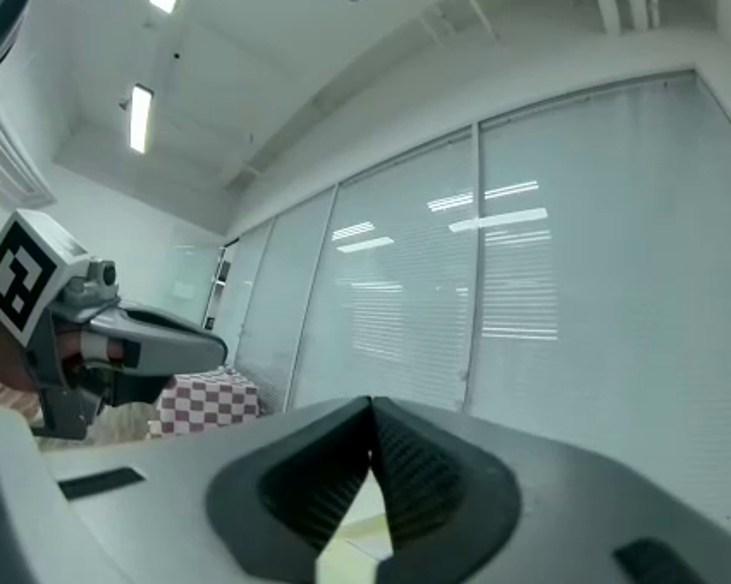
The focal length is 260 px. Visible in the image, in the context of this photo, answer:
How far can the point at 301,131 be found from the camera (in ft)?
8.547

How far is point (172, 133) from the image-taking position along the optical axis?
7.979ft

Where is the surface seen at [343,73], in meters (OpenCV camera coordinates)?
(-0.222, -1.996, 1.898)

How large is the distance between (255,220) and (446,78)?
232.3 centimetres

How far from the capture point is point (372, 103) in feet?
5.912

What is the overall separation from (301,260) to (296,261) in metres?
0.064

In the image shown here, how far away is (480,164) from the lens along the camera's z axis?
103.6 centimetres

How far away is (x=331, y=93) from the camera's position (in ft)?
6.950

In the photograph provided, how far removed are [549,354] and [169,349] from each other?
2.982ft

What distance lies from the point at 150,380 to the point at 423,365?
36.67 inches

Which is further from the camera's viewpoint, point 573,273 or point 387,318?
point 387,318

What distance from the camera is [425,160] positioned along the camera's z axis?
1.281 meters

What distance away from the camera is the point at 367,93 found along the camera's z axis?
193.2 cm

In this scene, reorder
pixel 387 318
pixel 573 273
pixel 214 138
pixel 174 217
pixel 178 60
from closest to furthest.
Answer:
pixel 573 273 < pixel 387 318 < pixel 178 60 < pixel 214 138 < pixel 174 217

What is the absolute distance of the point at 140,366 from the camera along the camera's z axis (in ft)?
0.514

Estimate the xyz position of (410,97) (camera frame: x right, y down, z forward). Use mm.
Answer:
(307, -1353, 1500)

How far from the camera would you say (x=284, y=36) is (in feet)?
4.670

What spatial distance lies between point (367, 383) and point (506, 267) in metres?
0.768

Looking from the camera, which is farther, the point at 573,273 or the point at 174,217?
the point at 174,217

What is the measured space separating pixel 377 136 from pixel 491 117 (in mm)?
826

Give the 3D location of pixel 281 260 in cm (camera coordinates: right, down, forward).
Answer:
(-68.3, -25.0, 203.9)

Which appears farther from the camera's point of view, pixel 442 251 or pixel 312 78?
pixel 312 78

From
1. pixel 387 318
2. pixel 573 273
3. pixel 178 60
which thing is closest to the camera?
pixel 573 273
